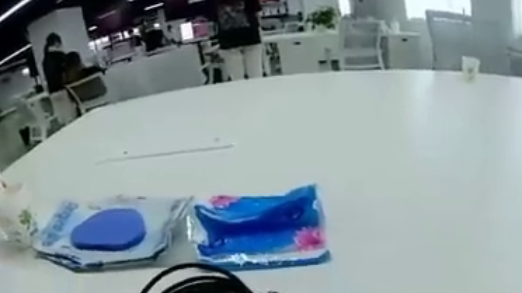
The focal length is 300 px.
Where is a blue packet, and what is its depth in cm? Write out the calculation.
Pixel: (240, 232)
Endpoints: (193, 238), (324, 223)
Apparent size = √((324 − 193)² + (238 − 223)²) = 132 px
Actual size ≈ 13.3 cm
Depth = focal length × actual size ÷ apparent size = 300 × 13.3 ÷ 132 = 30.2 cm
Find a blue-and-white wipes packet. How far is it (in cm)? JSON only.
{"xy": [159, 212], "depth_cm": 35.7}
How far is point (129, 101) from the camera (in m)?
1.123
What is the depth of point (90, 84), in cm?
265.7
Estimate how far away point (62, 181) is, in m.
0.540
